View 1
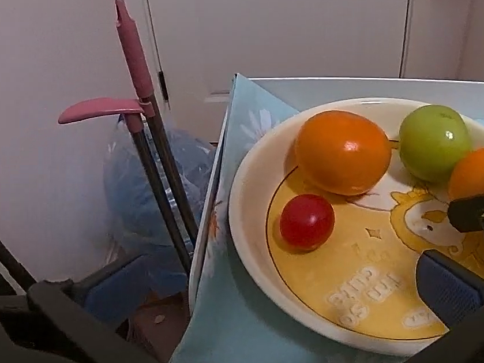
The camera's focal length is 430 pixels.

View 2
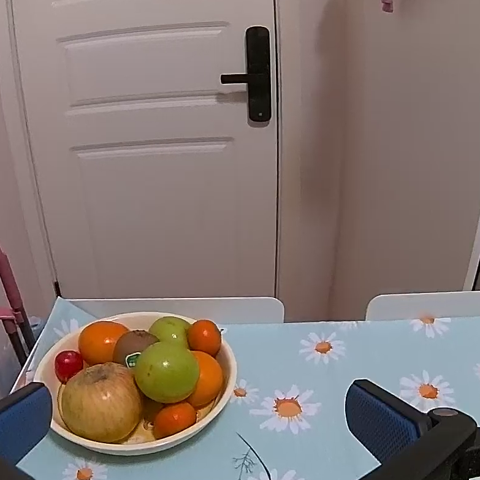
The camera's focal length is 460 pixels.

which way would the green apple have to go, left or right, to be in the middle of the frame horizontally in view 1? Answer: left
